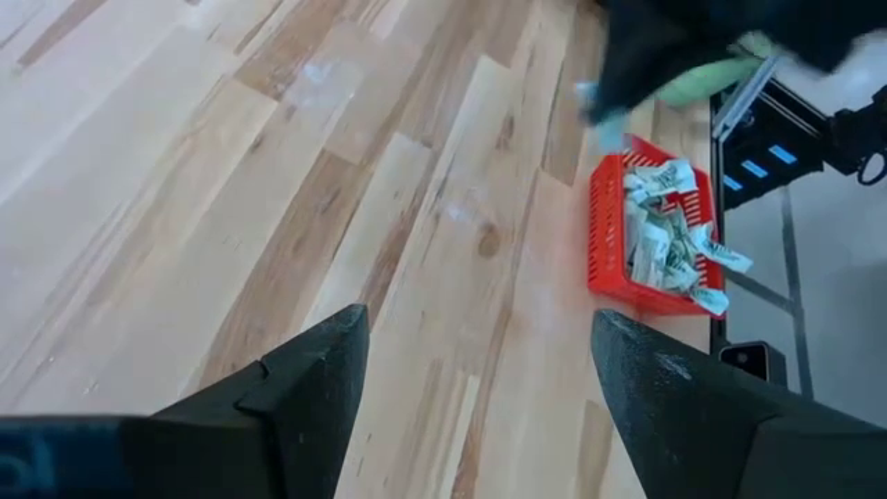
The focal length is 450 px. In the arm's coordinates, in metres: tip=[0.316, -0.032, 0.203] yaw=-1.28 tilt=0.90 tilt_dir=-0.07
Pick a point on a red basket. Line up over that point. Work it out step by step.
Red basket: at (611, 283)
Going straight down, the gripper lands at: (331, 423)
Error right in the image ≈ 0.205 m
Error up in the image ≈ 0.112 m
Image right, in the arm's axes = (cos(yaw), sin(yaw)) = (cos(-1.28), sin(-1.28)) = (0.287, -0.958)
Image up, in the arm's axes = (-sin(yaw), cos(yaw)) = (0.958, 0.287)
Move = error right × image right + error up × image up = 0.205 × (0.287, -0.958) + 0.112 × (0.958, 0.287) = (0.166, -0.164) m
Goal = tip + move = (0.316, -0.032) + (0.166, -0.164) = (0.482, -0.196) m
Length of the move = √(0.166² + (-0.164)²) = 0.233 m
Lined up already (within 0.02 m)? 0.233 ≥ 0.02, so no
